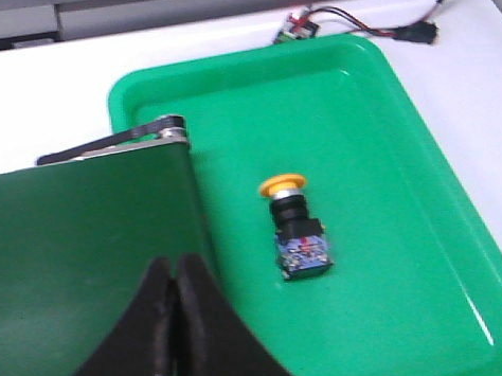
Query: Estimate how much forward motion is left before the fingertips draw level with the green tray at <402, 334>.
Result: Approx. 21.4cm.
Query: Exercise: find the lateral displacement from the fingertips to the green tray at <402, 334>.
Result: My estimate is 16.0cm right.
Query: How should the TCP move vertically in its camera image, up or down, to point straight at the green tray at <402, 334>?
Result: Down, toward the green tray at <402, 334>.
